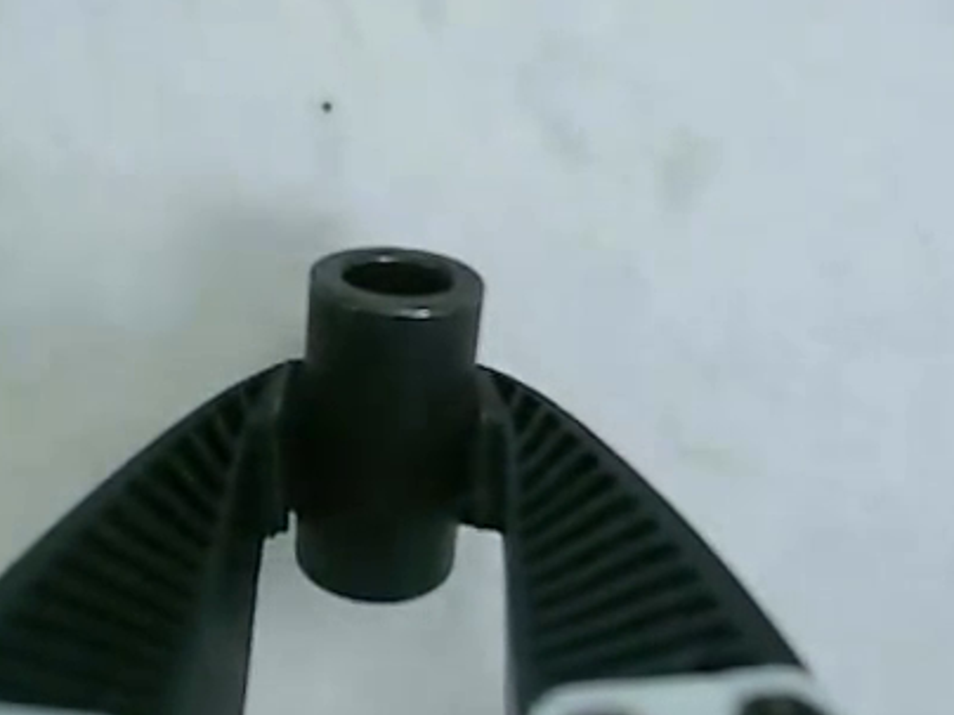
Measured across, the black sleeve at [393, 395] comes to 1 inch.
